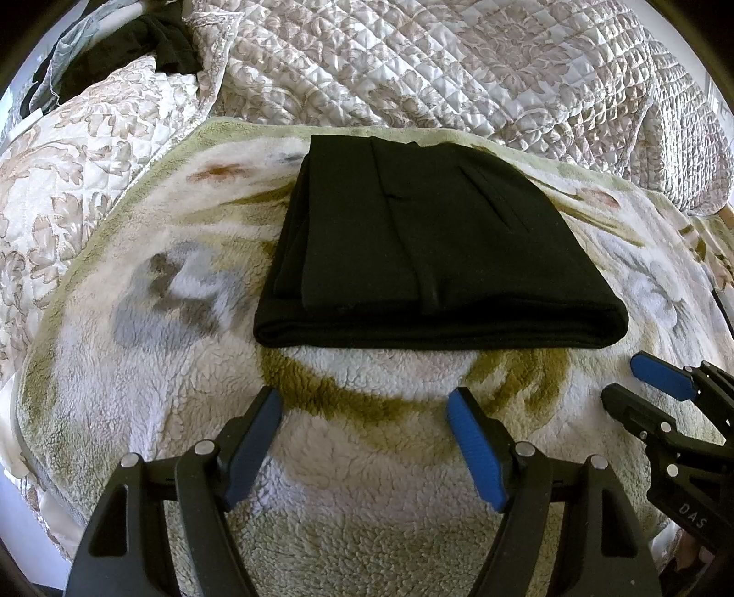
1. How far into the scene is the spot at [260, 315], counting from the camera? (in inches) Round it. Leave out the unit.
5
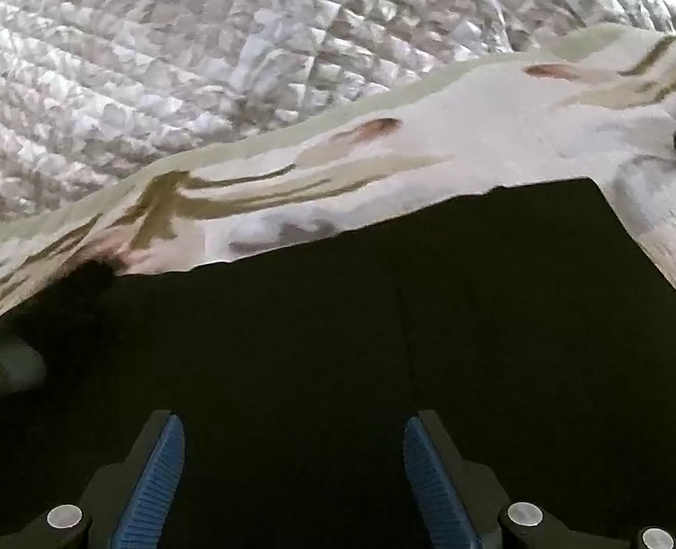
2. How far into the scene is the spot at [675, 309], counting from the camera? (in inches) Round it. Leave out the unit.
6
